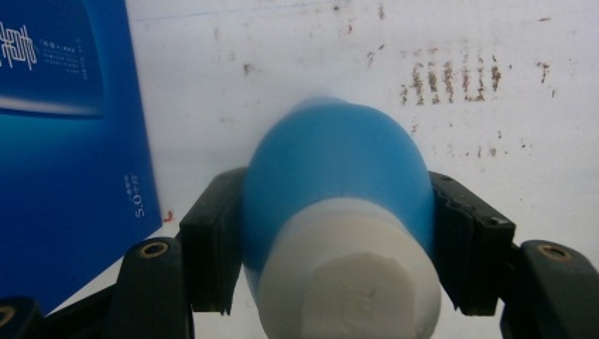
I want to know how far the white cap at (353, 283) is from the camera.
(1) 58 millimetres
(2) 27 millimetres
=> (1)
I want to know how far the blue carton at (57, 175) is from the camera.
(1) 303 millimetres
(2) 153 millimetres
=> (2)
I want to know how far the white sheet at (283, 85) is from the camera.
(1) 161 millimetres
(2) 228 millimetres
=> (2)
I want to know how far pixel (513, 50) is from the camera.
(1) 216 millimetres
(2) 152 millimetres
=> (1)
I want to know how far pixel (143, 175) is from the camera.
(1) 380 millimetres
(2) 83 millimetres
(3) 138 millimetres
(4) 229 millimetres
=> (4)
